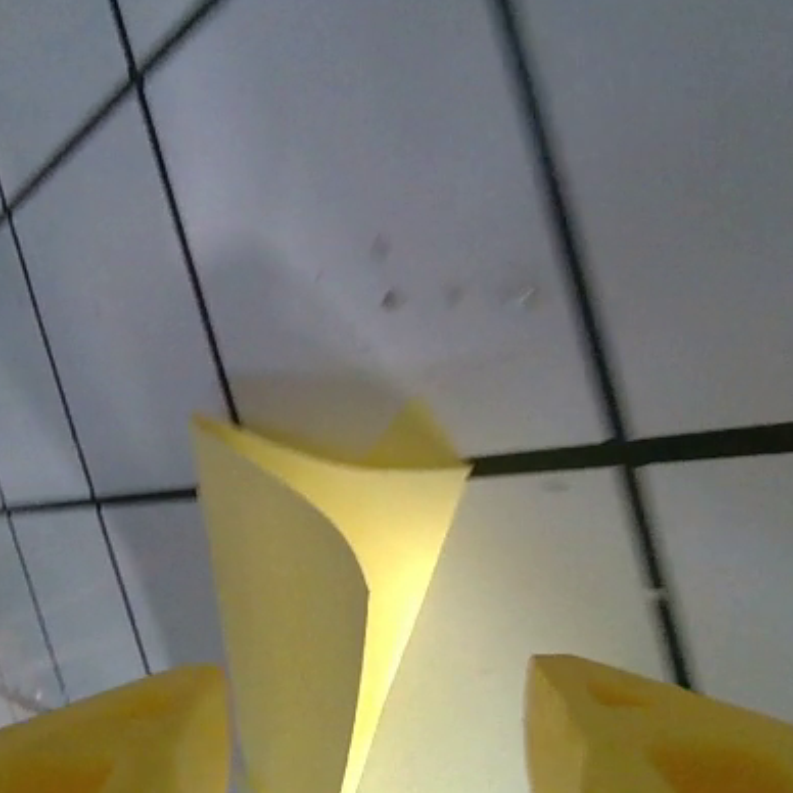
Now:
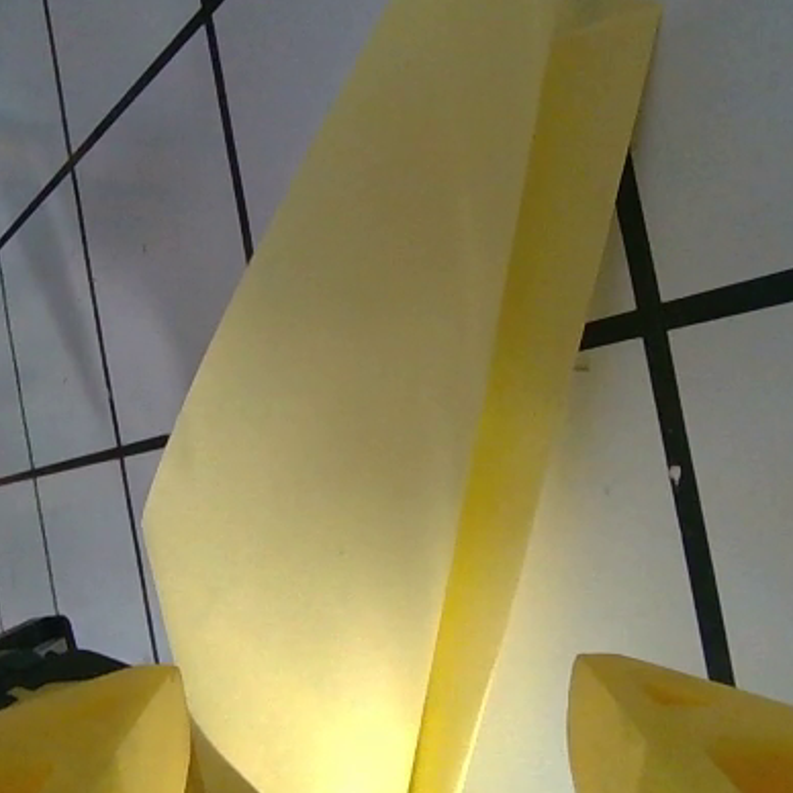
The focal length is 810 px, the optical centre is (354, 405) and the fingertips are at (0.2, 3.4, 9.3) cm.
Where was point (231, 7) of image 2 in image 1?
[162, 81]
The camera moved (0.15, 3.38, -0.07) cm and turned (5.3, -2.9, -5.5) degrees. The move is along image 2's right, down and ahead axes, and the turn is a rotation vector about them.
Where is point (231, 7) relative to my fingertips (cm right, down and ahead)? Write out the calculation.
Match in image 1: (162, 81)
Lens distortion: small
Corrected for the turn = (162, 81) rotated by (-5.3, 2.9, 5.5) degrees = (237, 153)
Shift in y = 153 − 7 = 146 px
Pixels from centre = 153 − 405 = -252 px
Depth = (focal length × move down − pixels from centre × move ahead) / shift = (810 × 3.38 − (-252) × (-0.07)) / 146 = (2737.8 − 17.64) / 146 = 2720.16 / 146 = 18.6 cm
Right of the camera = (x − centre x) × depth / focal length = (231 − 354) × 18.6 / 810 = -2.8 cm
Down from the camera = (y − centre y) × depth / focal length = (7 − 405) × 18.6 / 810 = -9.1 cm
Offset = (right, down, depth) − fingertips = (-2.8, -9.1, 18.6) − (0.2, 3.4, 9.3) = (-3.0, -12.5, 9.3) cm
Is that point where the fingertips would close? no
